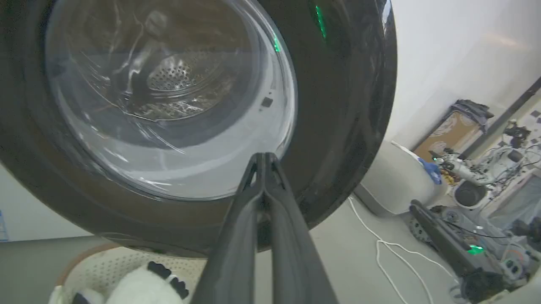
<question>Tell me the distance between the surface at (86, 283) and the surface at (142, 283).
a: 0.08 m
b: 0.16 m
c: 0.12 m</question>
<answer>c</answer>
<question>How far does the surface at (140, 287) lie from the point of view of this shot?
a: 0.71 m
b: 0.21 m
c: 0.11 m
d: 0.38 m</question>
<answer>d</answer>
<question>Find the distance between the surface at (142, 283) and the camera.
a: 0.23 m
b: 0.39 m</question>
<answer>b</answer>
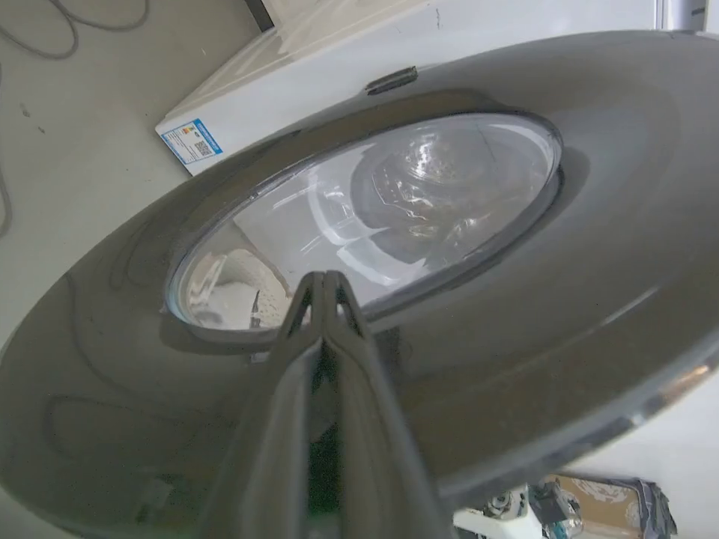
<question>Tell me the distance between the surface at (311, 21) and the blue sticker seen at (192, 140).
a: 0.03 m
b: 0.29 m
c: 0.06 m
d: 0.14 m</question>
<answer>b</answer>
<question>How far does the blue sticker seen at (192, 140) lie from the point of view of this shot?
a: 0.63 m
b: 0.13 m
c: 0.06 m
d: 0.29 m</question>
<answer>a</answer>
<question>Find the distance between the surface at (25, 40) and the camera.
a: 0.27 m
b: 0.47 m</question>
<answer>b</answer>
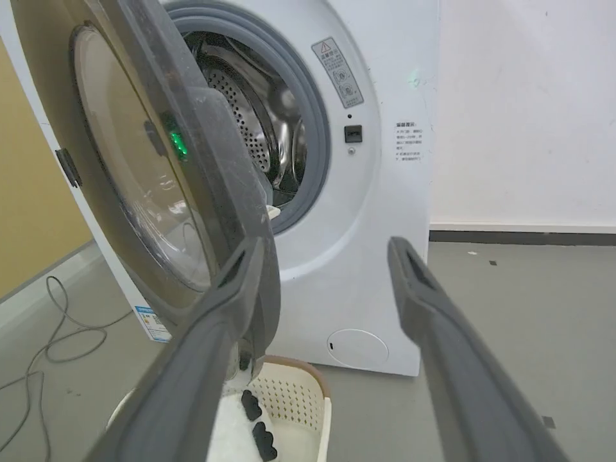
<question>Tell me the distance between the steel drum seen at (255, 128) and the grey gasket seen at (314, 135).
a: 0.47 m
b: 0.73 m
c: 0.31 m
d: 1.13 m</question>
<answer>a</answer>
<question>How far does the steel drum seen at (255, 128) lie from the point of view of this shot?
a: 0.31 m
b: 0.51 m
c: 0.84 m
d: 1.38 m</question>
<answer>c</answer>
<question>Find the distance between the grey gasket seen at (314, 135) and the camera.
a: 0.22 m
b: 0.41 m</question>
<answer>b</answer>
